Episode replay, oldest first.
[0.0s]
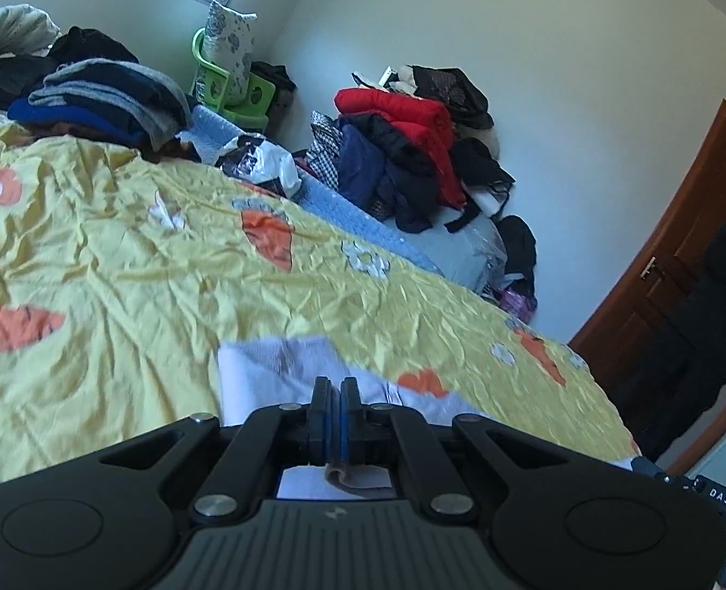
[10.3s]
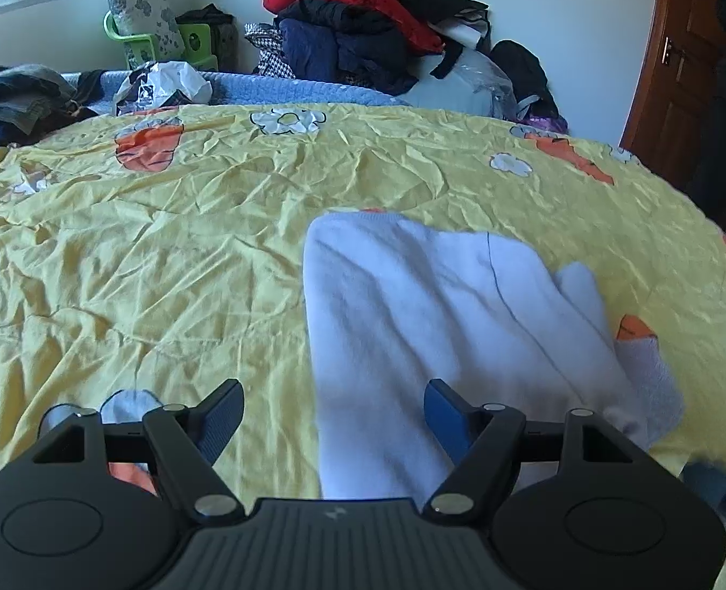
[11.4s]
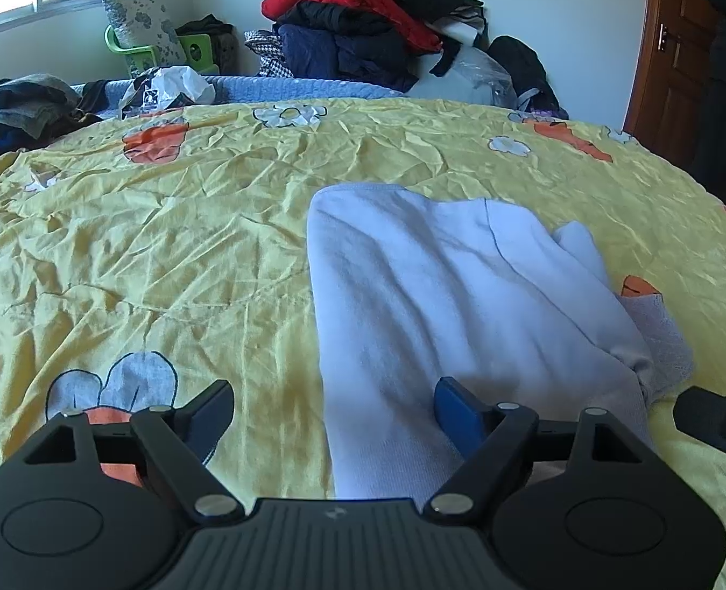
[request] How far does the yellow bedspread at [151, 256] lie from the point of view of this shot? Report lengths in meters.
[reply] 0.25 meters
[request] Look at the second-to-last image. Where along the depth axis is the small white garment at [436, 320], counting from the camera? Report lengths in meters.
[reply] 0.21 meters
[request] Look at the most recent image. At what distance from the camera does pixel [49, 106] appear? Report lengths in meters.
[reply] 0.44 meters
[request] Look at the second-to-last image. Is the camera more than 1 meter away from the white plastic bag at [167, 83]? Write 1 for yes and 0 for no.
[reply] 0
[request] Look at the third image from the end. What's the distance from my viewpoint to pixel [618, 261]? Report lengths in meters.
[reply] 1.91 meters
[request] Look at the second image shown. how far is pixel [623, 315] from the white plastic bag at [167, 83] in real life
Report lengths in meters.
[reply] 0.73 meters
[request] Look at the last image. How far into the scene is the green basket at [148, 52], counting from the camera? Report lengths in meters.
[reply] 1.44 meters
